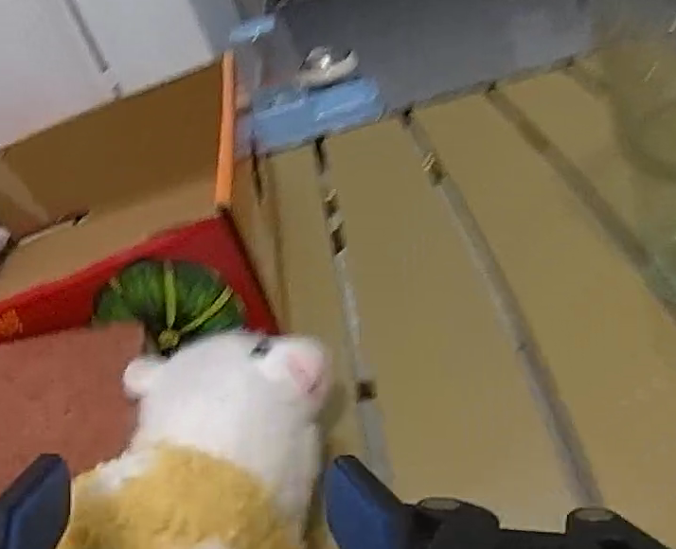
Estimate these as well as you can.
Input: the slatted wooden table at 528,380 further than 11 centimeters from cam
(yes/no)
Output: yes
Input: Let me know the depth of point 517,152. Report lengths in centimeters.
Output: ~35.3 centimeters
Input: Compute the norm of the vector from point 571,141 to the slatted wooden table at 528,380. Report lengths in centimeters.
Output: ~16.9 centimeters
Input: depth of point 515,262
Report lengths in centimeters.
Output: ~27.9 centimeters
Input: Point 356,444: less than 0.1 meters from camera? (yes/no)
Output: no
